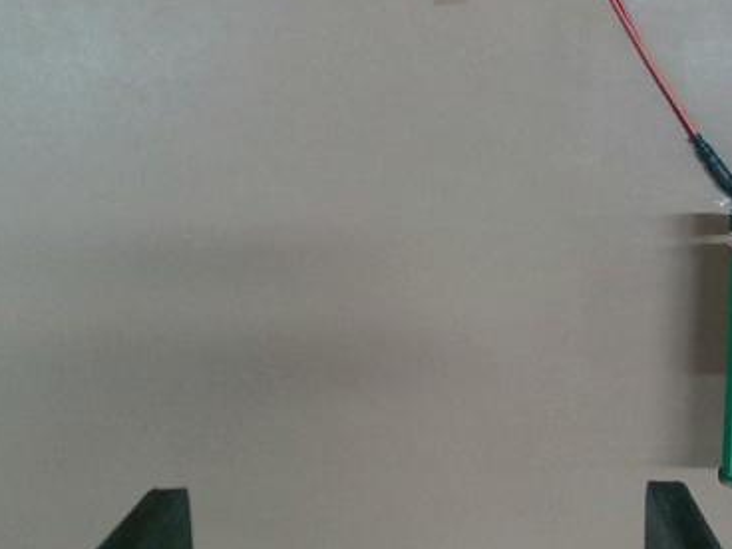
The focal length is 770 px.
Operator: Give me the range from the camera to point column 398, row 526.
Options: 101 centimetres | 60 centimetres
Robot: 60 centimetres
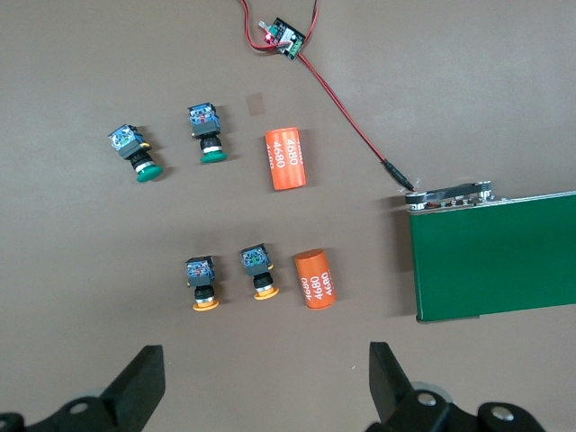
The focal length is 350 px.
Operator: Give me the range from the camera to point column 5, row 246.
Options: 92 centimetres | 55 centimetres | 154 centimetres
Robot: 55 centimetres
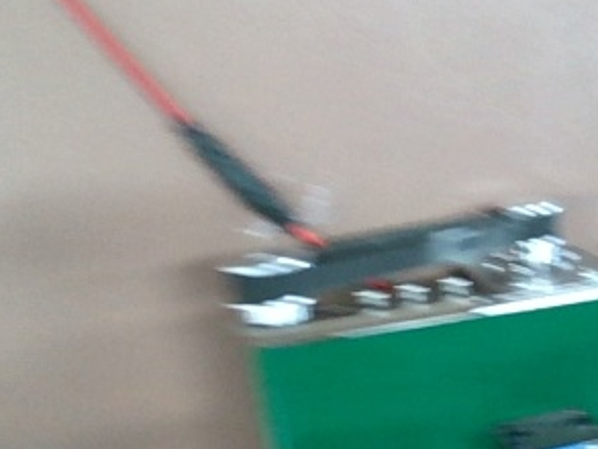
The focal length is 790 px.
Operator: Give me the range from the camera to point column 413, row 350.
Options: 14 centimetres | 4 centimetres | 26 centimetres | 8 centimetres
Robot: 26 centimetres
